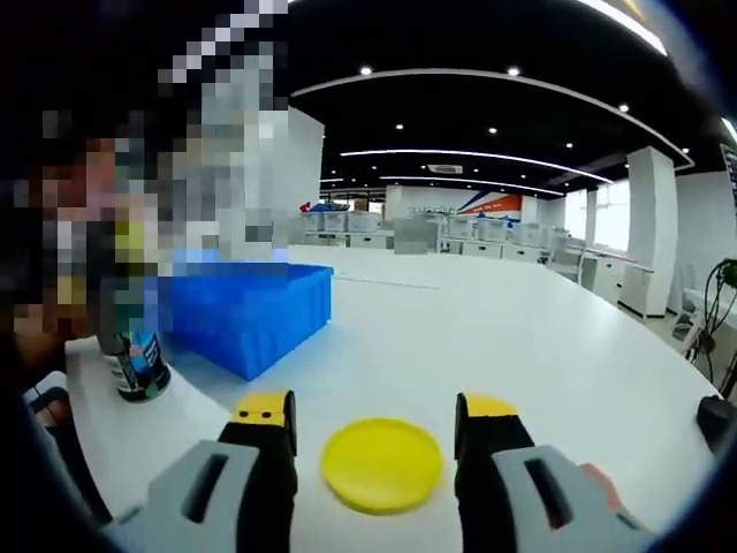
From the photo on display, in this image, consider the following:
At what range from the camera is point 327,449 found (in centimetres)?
11.9

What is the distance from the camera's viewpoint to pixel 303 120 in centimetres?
284.8

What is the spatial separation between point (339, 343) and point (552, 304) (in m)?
0.413

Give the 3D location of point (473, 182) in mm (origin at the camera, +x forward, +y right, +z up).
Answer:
(5186, 2181, 2260)

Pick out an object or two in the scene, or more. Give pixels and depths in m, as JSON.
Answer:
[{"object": "yellow lid", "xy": [381, 464], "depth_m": 0.111}, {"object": "blue box", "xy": [248, 317], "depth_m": 0.169}, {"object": "white table", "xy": [518, 346], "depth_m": 0.256}]

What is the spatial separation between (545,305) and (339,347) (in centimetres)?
38.9

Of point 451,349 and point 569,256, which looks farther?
point 569,256

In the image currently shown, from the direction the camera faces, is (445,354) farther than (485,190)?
No

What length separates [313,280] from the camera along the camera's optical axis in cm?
25.9

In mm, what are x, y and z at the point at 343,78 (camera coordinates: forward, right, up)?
(2249, -475, 2471)

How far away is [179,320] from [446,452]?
0.944ft

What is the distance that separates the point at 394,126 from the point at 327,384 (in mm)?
4683

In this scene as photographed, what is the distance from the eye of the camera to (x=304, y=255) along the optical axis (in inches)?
34.73

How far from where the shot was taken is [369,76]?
2.160m

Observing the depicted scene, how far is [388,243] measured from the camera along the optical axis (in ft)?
8.377

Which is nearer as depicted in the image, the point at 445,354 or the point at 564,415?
the point at 564,415

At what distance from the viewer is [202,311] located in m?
0.174

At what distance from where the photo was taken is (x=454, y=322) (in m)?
0.333
